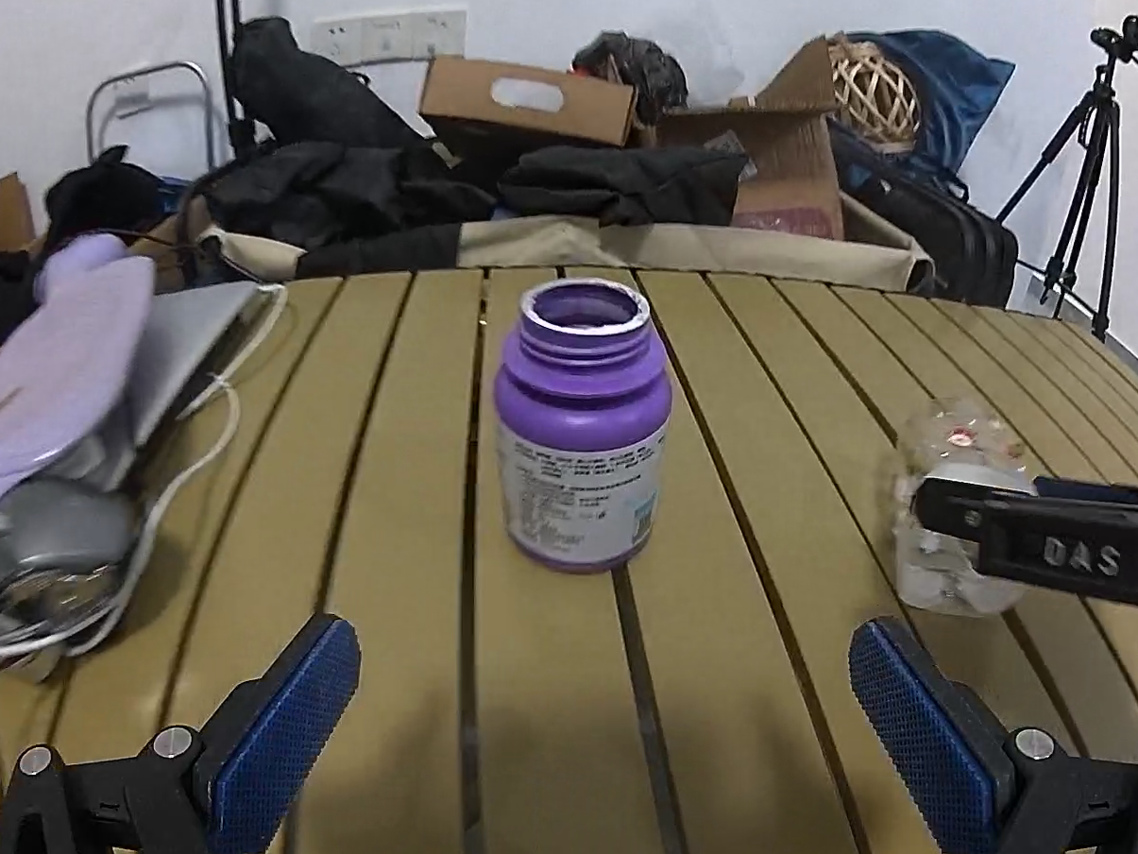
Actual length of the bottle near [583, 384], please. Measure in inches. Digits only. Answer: 4.2
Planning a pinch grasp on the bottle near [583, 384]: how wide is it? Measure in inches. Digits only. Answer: 2.2
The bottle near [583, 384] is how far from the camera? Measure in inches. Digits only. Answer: 6.9
